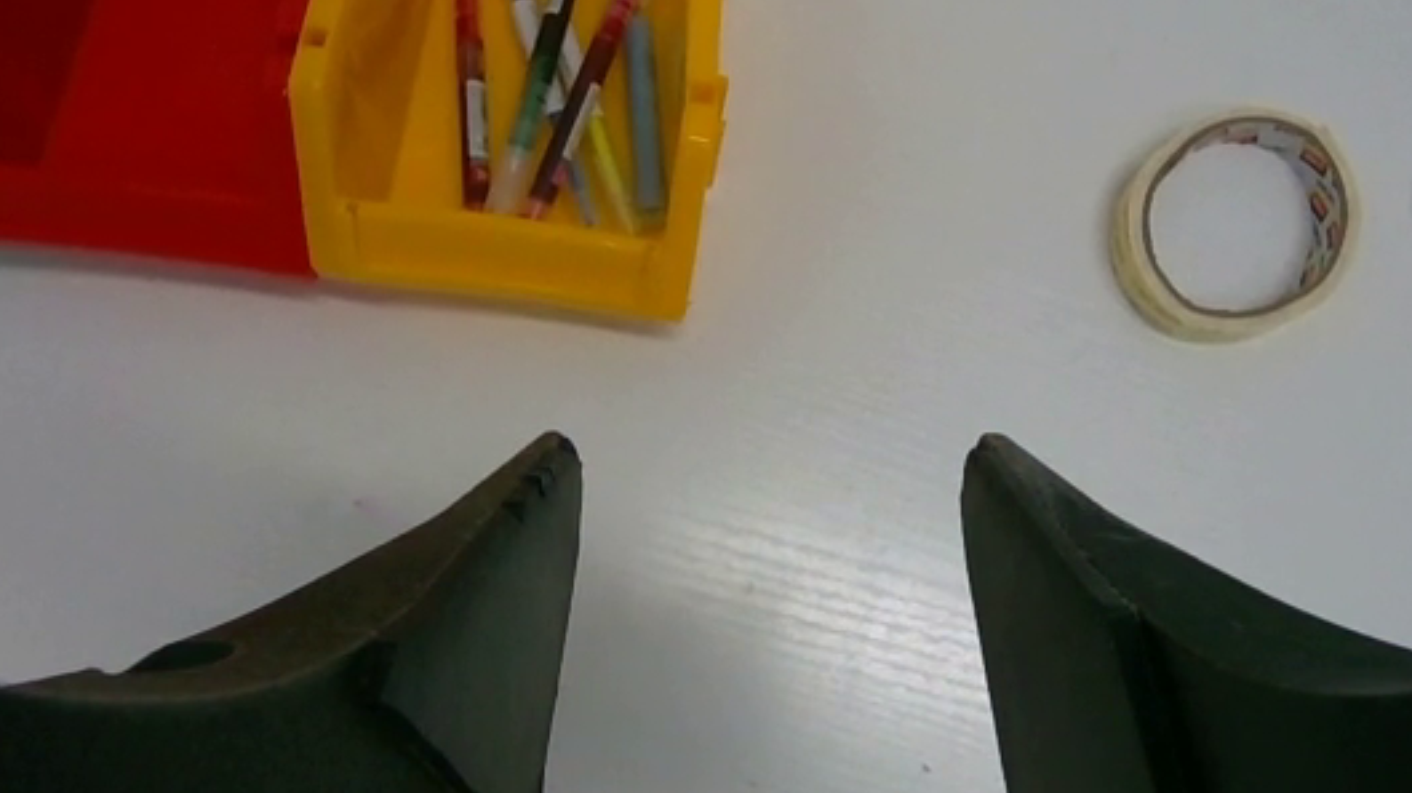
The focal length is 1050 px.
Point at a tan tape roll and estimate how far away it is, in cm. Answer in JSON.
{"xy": [1290, 140], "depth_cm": 40.5}
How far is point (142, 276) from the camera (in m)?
0.36
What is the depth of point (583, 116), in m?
0.36
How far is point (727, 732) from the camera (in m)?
0.33
